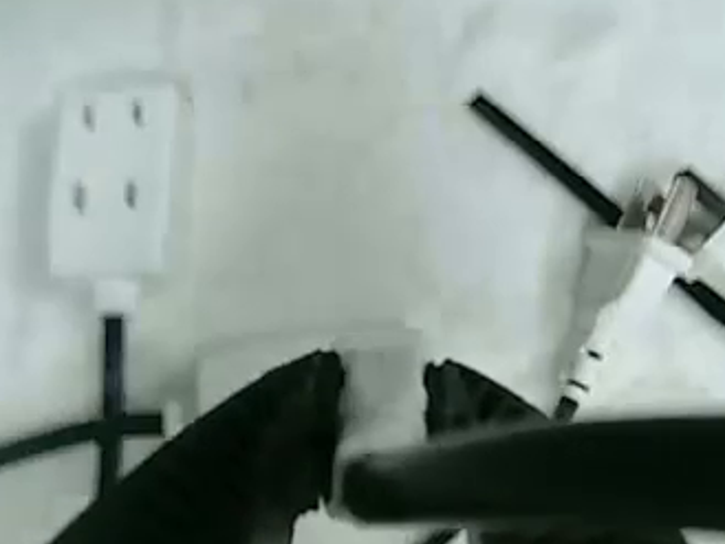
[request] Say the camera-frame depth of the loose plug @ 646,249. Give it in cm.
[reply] 22.0 cm
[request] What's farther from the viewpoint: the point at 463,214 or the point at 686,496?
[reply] the point at 463,214
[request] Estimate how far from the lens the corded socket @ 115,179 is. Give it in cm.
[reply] 24.2 cm
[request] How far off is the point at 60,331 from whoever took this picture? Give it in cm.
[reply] 23.3 cm
